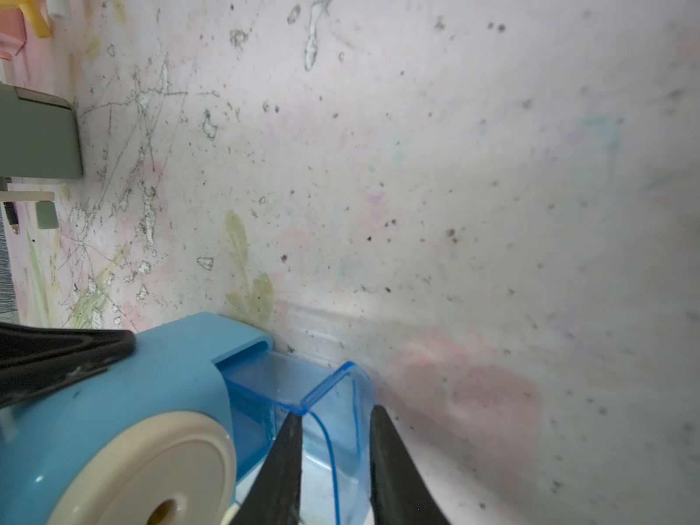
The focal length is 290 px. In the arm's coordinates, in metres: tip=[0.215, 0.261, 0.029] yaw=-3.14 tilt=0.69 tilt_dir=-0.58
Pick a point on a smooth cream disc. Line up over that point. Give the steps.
Smooth cream disc: pixel (134, 463)
Where the gripper would land: (360, 398)
Gap right in the picture ≈ -0.032 m
Gap up in the picture ≈ 0.002 m
Picture right, in the arm's axes = (cos(yaw), sin(yaw)) = (cos(-3.14), sin(-3.14)) = (-1.000, -0.002)
Picture up, in the arm's axes = (-sin(yaw), cos(yaw)) = (0.002, -1.000)
Move = gap right * picture right + gap up * picture up = -0.032 * (-1.000, -0.002) + 0.002 * (0.002, -1.000) = (0.032, -0.002) m
Target = tip + move = (0.215, 0.261) + (0.032, -0.002) = (0.247, 0.259) m
Length of the move = sqrt(0.032^2 + (-0.002)^2) = 0.032 m
Lined up to begin with (within 0.02 m)? 0.032 >= 0.02, so no
